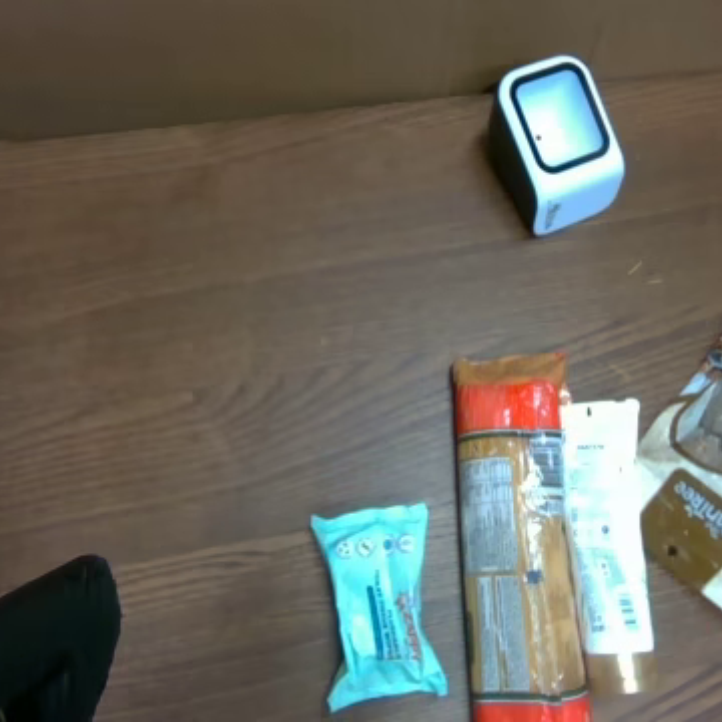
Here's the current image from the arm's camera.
[INFO] tool tip to the brown snack pouch located at (518, 572): 38.2 centimetres
